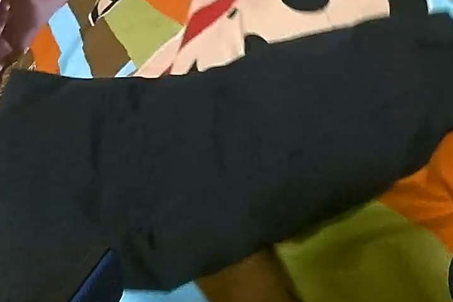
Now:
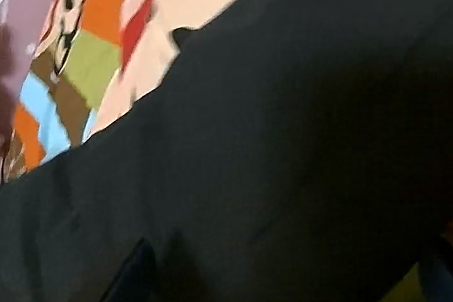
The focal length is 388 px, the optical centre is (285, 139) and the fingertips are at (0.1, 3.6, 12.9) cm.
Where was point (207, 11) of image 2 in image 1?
[279, 33]
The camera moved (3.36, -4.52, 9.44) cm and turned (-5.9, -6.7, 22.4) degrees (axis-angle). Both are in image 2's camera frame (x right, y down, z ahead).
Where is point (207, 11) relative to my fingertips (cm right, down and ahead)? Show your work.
Match in image 1: (279, 33)
Lens distortion: small
With the camera's turn undone = (279, 33) rotated by (5.9, 6.7, -22.4) degrees = (275, -8)
Disparity in x = 275 − 207 = 68 px
Pixels from centre = 275 − 285 = -10 px
Depth = (focal length × move right − pixels from centre × move ahead) / disparity = (388 × 3.36 − (-10) × 9.44) / 68 = (1303.68 − (-94.4)) / 68 = 1398.08 / 68 = 20.6 cm
Right of the camera ≈ -4.4 cm
Down from the camera ≈ -7.3 cm
From the fingertips = (right, down, depth) − fingertips = (-4.4, -7.3, 20.6) − (0.1, 3.6, 12.9) = (-4.5, -10.9, 7.7) cm
Between the fingers? no
